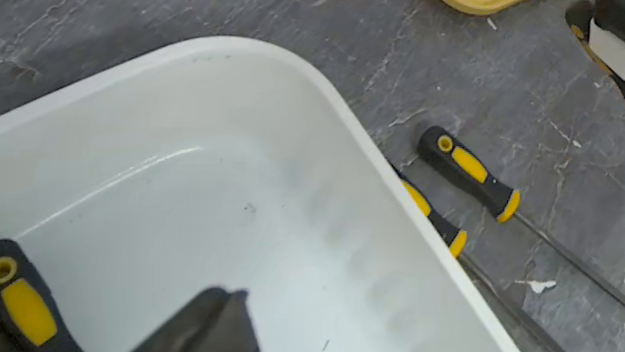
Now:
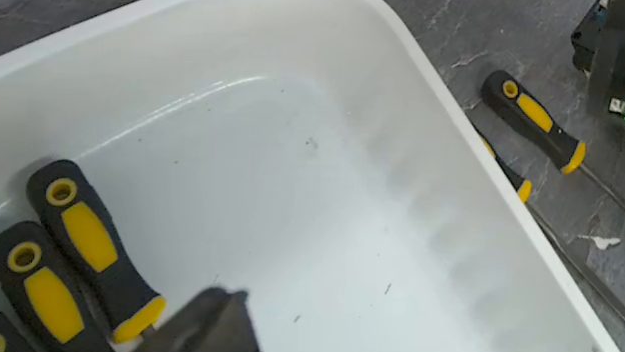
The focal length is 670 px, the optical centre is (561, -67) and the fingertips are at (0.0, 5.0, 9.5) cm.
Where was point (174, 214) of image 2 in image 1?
[114, 286]
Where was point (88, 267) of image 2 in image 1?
[27, 342]
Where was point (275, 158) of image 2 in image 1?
[213, 225]
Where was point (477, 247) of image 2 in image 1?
[412, 299]
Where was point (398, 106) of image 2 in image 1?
[334, 167]
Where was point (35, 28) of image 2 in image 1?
out of view
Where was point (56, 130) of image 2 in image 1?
out of view
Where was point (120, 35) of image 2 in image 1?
[60, 115]
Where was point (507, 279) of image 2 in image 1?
[440, 328]
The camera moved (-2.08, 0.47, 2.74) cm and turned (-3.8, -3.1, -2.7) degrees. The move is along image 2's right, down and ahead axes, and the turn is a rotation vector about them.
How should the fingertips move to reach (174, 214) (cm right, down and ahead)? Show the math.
In image 1: (114, 286)
Lens distortion: small, but non-square pixels can throw off triangulation
Depth by eye ≈ 24.8 cm
Right of the camera ≈ -14.3 cm
Down from the camera ≈ 9.7 cm
Offset = (right, down, depth) - fingertips = (-14.3, 9.7, 24.8) - (0.0, 5.0, 9.5) = (-14.3, 4.7, 15.3) cm
If I closed now, would that point be between the fingertips? no
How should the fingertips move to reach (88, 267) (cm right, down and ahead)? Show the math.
In image 1: (27, 342)
Lens distortion: small, but non-square pixels can throw off triangulation
Depth by eye ≈ 21.7 cm
Right of the camera ≈ -15.4 cm
Down from the camera ≈ 10.1 cm
Offset = (right, down, depth) - fingertips = (-15.4, 10.1, 21.7) - (0.0, 5.0, 9.5) = (-15.4, 5.1, 12.2) cm
If I closed now, would that point be between the fingertips? no
